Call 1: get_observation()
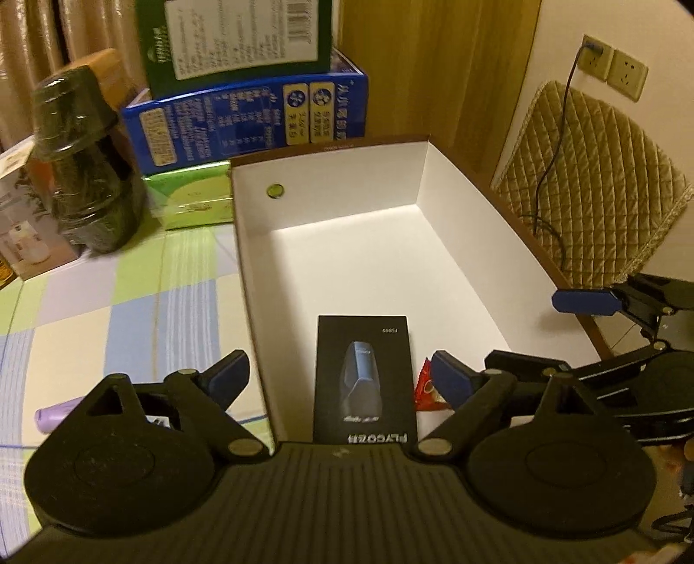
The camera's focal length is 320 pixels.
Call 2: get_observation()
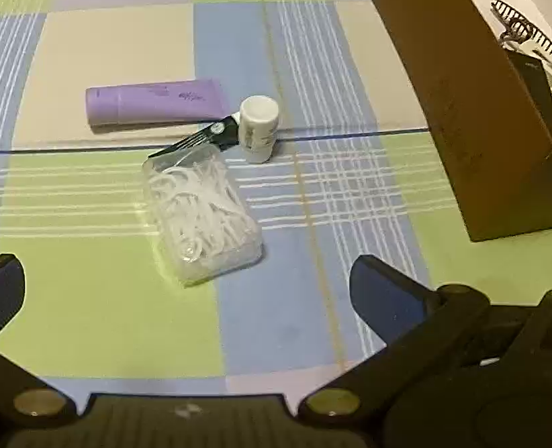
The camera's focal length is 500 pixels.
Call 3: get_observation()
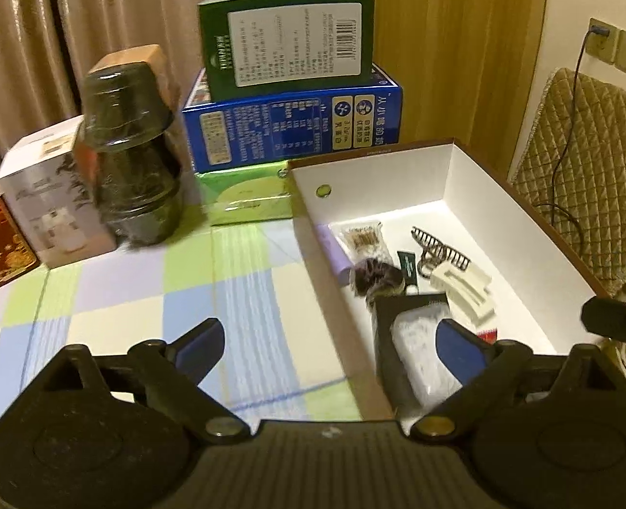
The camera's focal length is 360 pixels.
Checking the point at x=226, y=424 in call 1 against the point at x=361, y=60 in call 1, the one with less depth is the point at x=226, y=424 in call 1.
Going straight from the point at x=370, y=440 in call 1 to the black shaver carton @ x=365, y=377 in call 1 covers 5 centimeters.
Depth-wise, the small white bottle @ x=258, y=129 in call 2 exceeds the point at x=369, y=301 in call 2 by 20 centimeters.
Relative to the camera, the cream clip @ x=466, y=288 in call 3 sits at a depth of 40 centimeters.
